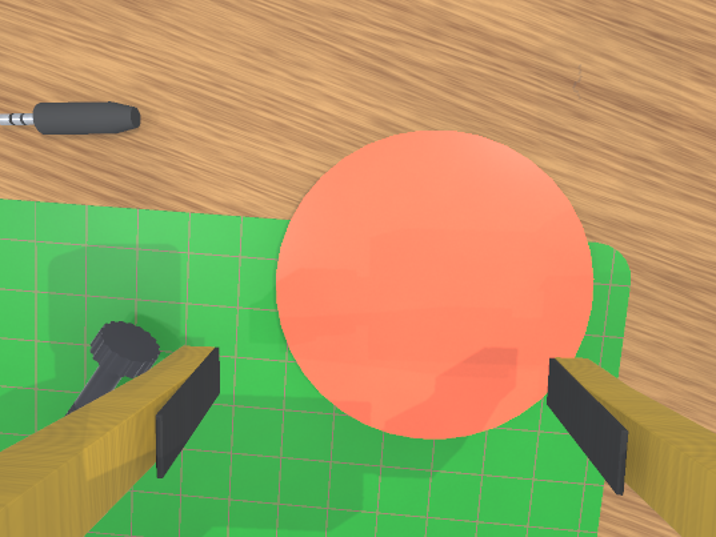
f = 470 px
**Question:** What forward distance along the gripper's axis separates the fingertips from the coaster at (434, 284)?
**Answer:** 25 mm

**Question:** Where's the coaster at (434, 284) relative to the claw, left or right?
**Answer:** right

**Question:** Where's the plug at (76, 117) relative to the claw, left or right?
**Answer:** left

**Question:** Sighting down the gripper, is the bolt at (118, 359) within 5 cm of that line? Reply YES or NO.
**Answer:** NO

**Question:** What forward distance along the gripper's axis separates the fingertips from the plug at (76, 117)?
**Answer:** 21 mm

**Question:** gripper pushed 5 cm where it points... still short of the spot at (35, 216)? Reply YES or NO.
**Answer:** NO

